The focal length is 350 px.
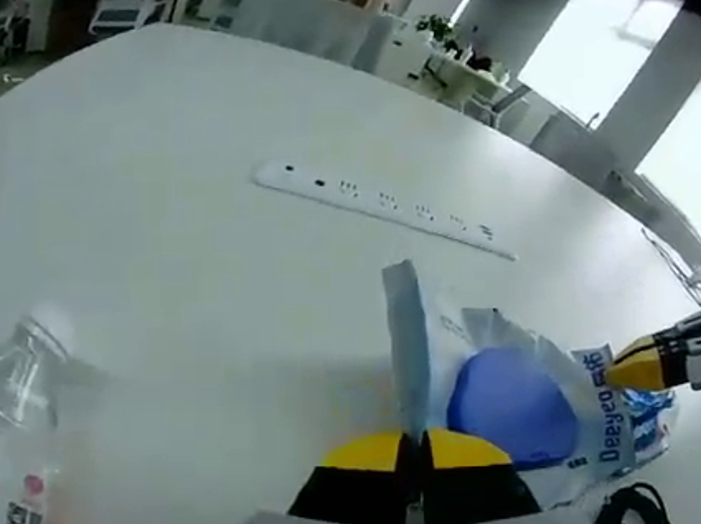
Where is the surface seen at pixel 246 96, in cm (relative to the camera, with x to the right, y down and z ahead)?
(-15.0, -22.4, 42.2)

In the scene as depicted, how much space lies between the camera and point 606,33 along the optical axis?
2.244 meters

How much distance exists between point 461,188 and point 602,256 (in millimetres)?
334

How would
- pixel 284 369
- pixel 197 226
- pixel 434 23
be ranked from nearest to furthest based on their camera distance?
pixel 284 369
pixel 197 226
pixel 434 23

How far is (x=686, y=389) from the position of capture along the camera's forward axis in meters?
0.318

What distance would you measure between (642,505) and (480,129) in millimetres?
857

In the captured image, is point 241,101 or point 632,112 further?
point 632,112

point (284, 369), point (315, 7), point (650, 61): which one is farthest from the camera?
point (650, 61)

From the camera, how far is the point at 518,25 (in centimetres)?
364.8

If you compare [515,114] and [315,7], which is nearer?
[315,7]

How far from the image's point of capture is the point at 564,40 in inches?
110.82

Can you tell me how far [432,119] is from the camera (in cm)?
66.4

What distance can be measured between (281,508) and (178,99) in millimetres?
427

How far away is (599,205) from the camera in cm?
85.8

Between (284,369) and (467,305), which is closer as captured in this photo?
(284,369)

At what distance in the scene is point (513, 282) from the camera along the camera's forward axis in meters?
0.328

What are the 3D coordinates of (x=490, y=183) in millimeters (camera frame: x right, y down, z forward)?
(220, -128, 511)

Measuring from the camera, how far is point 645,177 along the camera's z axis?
181.3 cm

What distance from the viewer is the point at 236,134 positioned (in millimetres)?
340

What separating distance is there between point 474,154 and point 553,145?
1.630 m

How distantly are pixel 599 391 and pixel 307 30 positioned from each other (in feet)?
3.247

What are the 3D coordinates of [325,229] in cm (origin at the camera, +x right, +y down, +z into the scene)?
(-2.0, -2.6, 27.9)

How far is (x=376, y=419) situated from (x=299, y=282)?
101 mm
